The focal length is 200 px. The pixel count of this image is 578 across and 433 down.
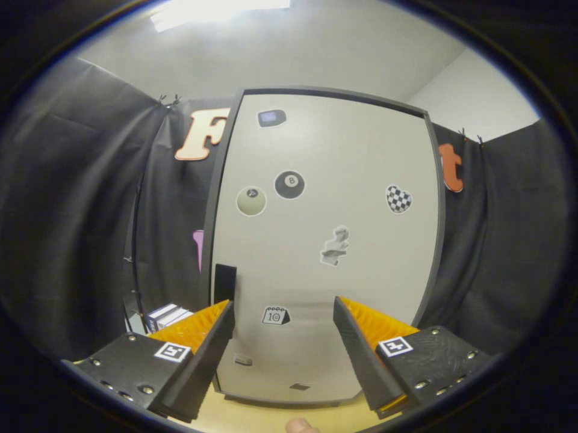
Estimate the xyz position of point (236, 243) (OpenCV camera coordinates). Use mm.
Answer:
(-74, 44, 273)

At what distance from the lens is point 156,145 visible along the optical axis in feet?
2.506

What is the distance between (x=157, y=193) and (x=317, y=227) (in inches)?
30.98

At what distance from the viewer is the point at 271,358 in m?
0.244

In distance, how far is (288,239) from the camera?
26.8 cm

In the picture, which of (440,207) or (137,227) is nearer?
(440,207)

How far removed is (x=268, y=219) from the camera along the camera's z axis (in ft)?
0.896

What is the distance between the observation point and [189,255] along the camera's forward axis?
2.267ft

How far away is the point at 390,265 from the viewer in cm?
25.3

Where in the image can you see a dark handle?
(224,282)

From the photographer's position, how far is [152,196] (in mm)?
721

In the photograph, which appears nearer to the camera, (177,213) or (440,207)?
(440,207)

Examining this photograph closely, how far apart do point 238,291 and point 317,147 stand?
0.898ft

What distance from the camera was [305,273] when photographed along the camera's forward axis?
26.0 centimetres

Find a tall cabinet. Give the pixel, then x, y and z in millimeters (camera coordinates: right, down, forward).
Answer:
[324, 240], at (49, 38, 264)

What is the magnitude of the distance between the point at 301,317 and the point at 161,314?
0.492 metres

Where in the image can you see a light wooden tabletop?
(255,418)

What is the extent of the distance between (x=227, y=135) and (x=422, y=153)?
0.333 m

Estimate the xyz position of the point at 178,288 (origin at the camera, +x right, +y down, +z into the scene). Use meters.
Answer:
(-0.452, 0.337, 0.666)

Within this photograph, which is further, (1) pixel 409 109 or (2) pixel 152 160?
(2) pixel 152 160
